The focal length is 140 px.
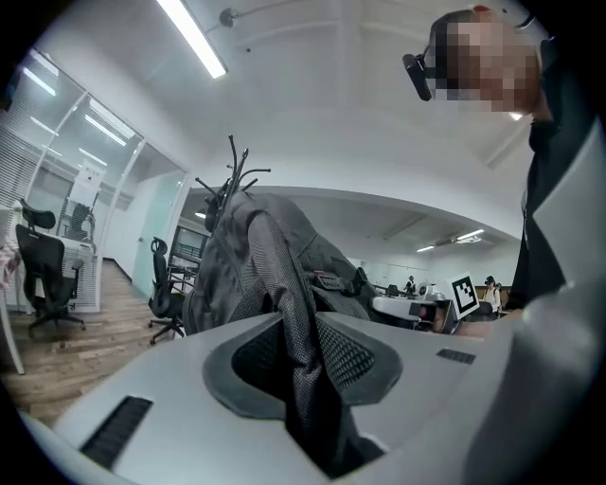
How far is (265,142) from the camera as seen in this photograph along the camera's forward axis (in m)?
1.985

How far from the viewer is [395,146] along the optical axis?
1.579 metres

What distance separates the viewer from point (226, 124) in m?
2.010

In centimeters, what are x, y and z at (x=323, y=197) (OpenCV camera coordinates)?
(29.5, -57.4, 176.5)

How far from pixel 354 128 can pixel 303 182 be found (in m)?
1.260

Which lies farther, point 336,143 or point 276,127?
point 276,127

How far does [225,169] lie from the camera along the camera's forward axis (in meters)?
2.005

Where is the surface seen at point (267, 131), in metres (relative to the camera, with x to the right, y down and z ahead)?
(-0.551, -1.880, 2.029)

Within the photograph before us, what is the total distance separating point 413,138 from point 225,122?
10.316 ft

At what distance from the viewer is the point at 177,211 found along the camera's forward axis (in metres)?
1.876

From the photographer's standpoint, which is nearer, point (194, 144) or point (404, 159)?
point (404, 159)

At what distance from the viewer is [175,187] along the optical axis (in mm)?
1817

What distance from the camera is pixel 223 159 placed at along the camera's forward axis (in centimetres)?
207.7

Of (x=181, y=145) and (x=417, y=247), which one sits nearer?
(x=181, y=145)

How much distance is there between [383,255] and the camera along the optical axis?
4962mm

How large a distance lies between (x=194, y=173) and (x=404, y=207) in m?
3.254

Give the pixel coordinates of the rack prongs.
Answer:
(231, 175)

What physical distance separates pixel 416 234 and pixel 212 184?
5998 mm
